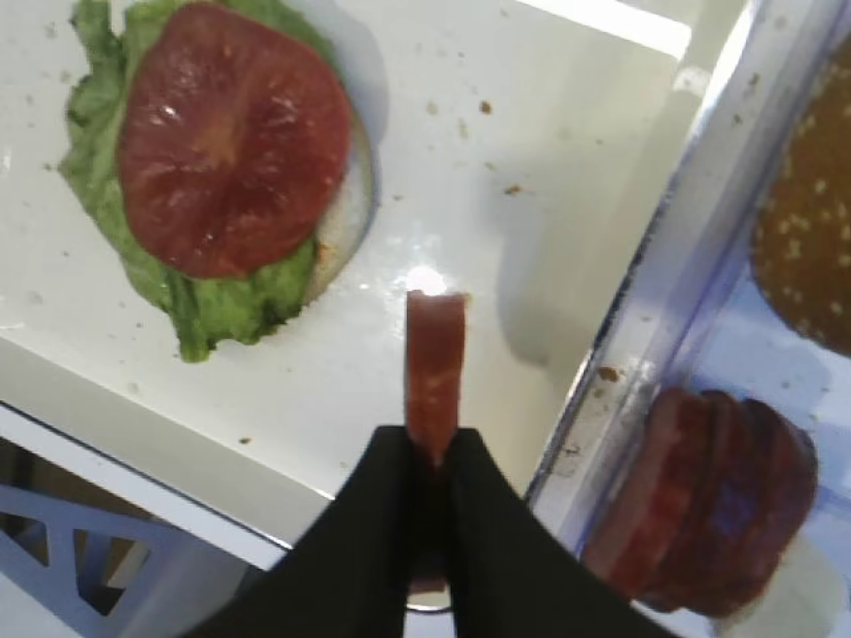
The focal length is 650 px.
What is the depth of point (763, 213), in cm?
15.5
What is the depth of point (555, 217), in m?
0.206
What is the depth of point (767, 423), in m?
0.172
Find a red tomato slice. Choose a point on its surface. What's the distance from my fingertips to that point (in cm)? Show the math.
Where the fingertips would meet: at (427, 478), depth ≈ 11.9 cm
Red tomato slice: at (234, 145), depth ≈ 19.2 cm
Ahead = object depth - fingertip depth = 19.2 - 11.9 = 7.3 cm
Right of the fingertips ≈ -5.7 cm
Down from the fingertips ≈ -7.8 cm
Straight-line distance = sqrt(ahead^2 + right^2 + down^2) = sqrt(7.3^2 + (-5.7)^2 + (-7.8)^2) = 12.1 cm
